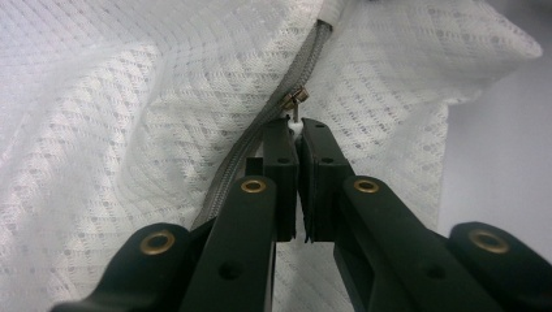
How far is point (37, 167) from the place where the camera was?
0.121 m

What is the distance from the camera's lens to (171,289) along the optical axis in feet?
0.149

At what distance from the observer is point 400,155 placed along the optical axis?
0.122 metres

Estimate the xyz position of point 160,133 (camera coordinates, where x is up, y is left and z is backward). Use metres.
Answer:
(0.008, 0.039, -0.095)

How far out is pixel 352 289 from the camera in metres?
0.063

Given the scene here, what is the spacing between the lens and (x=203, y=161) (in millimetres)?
93

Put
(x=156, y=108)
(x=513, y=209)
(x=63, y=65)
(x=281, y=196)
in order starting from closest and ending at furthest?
(x=281, y=196) → (x=156, y=108) → (x=513, y=209) → (x=63, y=65)

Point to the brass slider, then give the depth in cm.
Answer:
[294,99], 10.1 cm

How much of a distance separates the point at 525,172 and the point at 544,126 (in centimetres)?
3.0

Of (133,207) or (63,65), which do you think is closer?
(133,207)

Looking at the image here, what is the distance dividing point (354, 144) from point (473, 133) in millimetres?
59

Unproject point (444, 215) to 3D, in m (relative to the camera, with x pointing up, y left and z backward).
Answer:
(-0.024, -0.070, -0.116)

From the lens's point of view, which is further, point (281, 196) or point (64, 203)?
point (64, 203)

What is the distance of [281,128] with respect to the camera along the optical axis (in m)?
0.091

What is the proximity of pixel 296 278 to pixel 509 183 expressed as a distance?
0.101 meters

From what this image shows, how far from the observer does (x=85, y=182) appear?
0.120 m

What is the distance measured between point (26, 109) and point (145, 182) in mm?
90

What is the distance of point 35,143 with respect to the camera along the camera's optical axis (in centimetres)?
12.5
